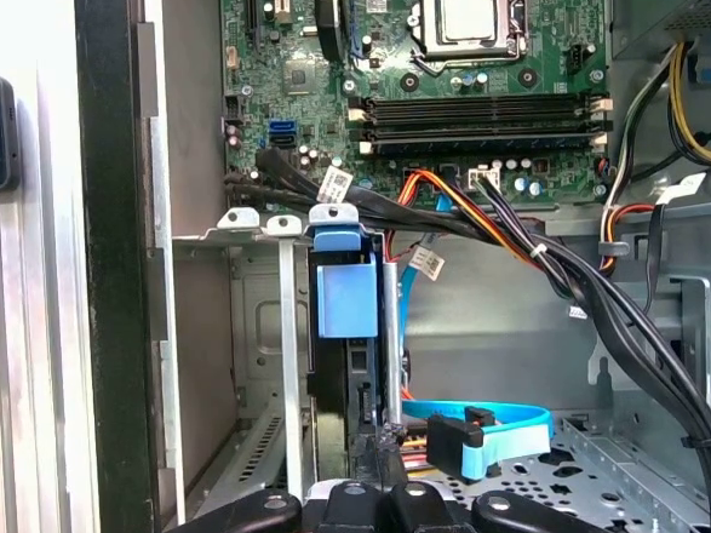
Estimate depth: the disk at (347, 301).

about 17.2cm

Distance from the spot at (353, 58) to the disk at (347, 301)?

about 19.8cm

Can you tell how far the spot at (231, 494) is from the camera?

about 20.8cm

